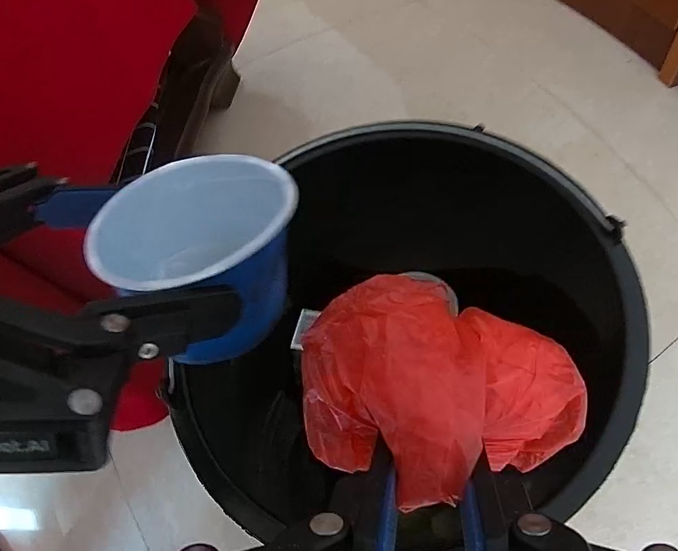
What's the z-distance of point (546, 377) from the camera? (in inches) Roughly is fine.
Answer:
4
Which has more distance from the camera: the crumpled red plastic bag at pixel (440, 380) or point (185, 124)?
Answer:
point (185, 124)
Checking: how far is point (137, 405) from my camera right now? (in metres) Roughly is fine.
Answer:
0.33
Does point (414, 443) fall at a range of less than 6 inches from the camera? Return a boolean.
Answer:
True
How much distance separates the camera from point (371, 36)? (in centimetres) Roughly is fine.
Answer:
70
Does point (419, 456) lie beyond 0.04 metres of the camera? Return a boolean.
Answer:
True
